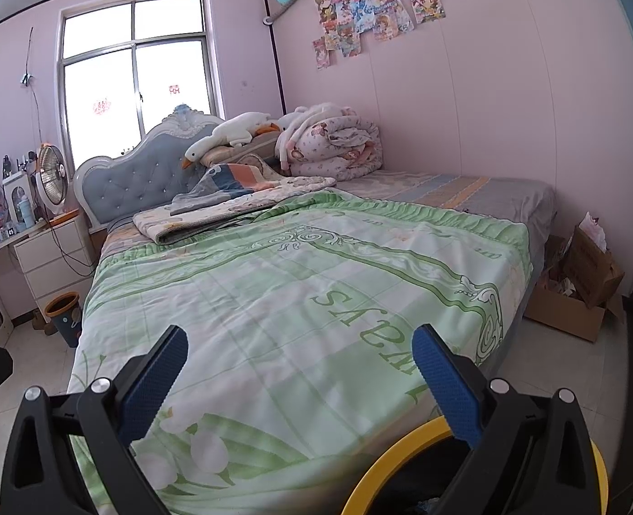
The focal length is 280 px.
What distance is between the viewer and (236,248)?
75.6 centimetres

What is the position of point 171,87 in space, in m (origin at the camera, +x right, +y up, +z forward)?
(-1.306, 1.553, 1.949)

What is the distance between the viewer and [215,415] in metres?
0.25

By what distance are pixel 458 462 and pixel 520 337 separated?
100.7cm

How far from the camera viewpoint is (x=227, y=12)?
1.84 metres

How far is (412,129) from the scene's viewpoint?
1602 mm

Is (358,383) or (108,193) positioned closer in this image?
(358,383)

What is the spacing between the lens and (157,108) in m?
1.94

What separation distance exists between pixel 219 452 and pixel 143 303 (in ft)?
1.32

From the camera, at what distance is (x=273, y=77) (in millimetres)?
2365

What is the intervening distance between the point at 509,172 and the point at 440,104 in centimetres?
57.1

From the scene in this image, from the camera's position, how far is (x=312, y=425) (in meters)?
0.25

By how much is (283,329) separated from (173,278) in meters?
0.38

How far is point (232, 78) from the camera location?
213.8cm

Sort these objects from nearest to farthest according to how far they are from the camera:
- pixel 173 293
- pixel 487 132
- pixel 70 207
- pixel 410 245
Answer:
pixel 173 293
pixel 410 245
pixel 487 132
pixel 70 207

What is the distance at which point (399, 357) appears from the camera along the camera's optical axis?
33.1 centimetres

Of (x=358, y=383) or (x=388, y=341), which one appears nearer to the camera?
(x=358, y=383)

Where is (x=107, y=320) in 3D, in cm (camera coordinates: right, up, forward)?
(-41.5, -13.2, 43.3)

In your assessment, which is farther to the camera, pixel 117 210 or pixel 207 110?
pixel 207 110

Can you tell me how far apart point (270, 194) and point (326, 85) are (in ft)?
4.54

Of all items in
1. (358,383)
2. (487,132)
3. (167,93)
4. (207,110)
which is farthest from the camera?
(207,110)

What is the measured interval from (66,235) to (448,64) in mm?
2647

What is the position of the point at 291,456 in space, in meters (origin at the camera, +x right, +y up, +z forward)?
(-0.021, -0.190, 0.216)
